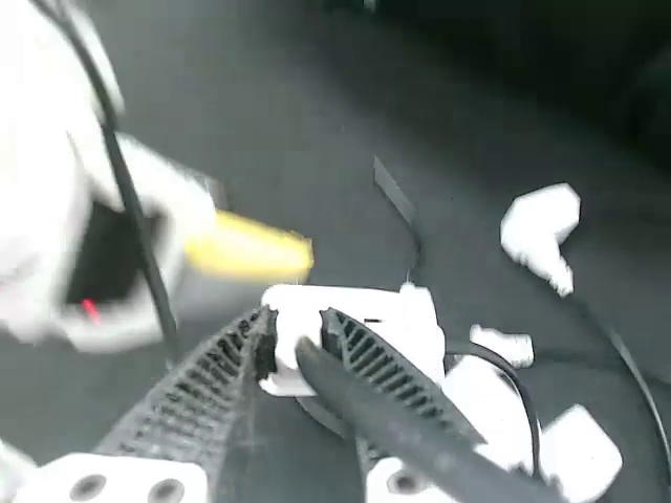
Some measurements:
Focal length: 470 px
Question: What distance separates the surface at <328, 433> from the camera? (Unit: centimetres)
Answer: 26

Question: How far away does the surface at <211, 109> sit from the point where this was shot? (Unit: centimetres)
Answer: 42

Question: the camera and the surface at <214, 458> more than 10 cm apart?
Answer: nope

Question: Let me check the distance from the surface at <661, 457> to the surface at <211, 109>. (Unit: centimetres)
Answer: 40

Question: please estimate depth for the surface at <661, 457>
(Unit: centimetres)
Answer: 25

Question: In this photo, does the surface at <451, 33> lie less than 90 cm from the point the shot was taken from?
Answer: yep

